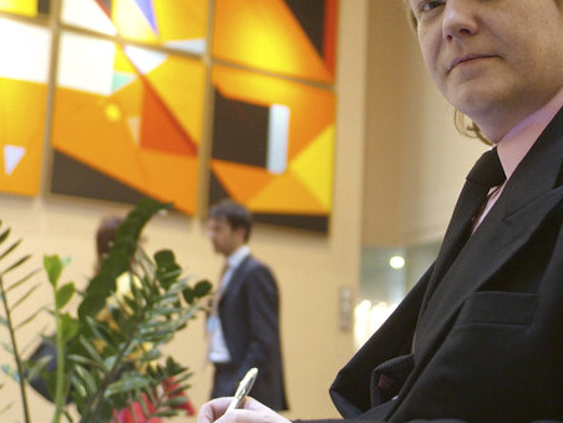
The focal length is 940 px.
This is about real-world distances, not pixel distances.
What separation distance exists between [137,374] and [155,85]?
426cm

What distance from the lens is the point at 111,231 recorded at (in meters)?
4.00

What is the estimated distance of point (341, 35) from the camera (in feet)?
25.5

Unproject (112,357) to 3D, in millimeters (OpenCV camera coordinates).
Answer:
(-472, 407, 2615)

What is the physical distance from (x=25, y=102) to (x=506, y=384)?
5.55 meters

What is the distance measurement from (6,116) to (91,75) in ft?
2.24

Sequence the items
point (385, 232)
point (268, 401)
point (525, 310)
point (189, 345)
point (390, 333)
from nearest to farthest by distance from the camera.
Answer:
point (525, 310), point (390, 333), point (268, 401), point (189, 345), point (385, 232)

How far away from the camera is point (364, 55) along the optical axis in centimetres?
785

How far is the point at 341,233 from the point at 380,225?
630 mm

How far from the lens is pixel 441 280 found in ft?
4.34

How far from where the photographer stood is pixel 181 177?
6.69 m

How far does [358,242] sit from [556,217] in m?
6.42

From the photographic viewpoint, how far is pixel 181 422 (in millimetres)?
6522

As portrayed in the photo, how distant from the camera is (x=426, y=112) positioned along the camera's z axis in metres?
7.78

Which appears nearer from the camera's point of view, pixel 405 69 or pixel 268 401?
pixel 268 401

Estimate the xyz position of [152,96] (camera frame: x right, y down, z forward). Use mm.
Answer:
(-921, -819, 6656)

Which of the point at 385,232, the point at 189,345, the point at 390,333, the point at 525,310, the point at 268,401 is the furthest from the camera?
the point at 385,232

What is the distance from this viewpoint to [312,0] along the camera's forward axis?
759cm

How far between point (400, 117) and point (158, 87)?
2.38 m

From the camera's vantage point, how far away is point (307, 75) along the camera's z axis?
7.46 meters

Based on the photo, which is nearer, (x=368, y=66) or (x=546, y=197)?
(x=546, y=197)

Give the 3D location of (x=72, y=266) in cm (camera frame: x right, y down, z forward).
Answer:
(-139, 37, 621)

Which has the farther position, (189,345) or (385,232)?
(385,232)
